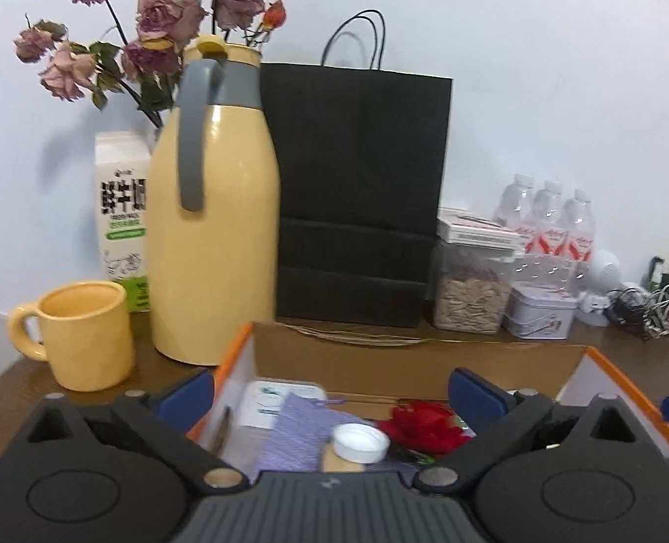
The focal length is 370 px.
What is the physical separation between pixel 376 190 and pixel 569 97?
41.6 centimetres

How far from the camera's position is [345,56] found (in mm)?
484

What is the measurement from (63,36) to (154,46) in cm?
22.5

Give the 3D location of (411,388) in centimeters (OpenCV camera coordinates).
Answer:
(6.9, 10.5, 31.3)

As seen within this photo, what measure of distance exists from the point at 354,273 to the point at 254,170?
20.0cm

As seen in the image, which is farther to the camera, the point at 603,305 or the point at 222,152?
the point at 603,305

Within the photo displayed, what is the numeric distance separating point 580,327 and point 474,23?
1.747ft

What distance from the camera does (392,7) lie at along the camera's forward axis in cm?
45.9

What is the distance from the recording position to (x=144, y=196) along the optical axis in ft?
1.296

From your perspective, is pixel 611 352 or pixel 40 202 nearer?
pixel 611 352

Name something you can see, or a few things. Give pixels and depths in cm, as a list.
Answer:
- yellow mug (82, 332): 25.5 cm
- seed jar (472, 291): 45.7 cm
- black paper bag (359, 187): 44.0 cm
- tin (539, 315): 45.9 cm
- purple cloth (294, 438): 19.2 cm
- red rose (424, 421): 18.6 cm

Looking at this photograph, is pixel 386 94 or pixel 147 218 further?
pixel 386 94

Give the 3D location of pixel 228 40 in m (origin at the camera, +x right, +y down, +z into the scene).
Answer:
(-0.120, -0.266, 0.349)

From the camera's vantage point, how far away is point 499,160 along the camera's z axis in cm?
53.2

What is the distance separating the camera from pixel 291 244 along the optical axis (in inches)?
18.07

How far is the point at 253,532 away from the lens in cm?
4.4

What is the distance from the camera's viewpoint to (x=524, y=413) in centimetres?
8.1

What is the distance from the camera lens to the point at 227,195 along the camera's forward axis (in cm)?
30.1
